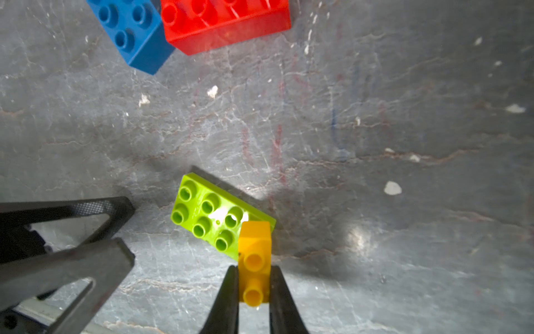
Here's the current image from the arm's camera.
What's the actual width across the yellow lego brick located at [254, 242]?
Something like 0.015 m.
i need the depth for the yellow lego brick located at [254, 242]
The camera is 0.085 m from the yellow lego brick located at [254, 242].
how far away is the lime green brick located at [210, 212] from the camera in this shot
It's about 0.108 m away.
